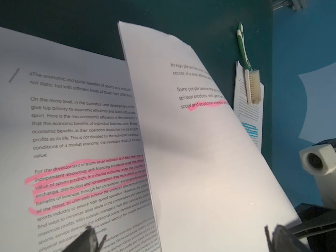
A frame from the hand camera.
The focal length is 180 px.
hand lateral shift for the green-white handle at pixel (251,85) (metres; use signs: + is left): -0.170
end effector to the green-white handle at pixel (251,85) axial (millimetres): 392
